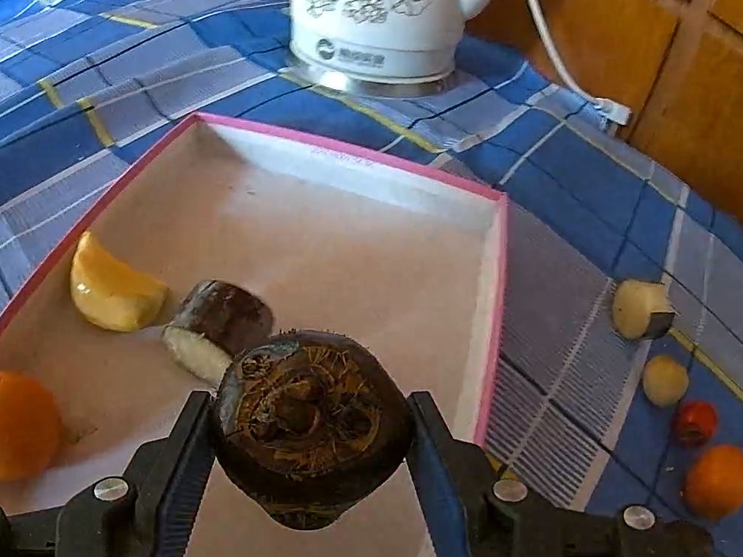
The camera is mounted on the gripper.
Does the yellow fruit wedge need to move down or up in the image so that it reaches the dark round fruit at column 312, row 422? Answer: down
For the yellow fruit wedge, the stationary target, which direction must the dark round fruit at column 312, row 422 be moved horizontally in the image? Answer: left
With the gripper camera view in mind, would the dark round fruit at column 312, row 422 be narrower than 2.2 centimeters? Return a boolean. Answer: False
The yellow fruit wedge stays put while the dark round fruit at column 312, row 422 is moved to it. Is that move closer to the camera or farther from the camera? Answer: farther
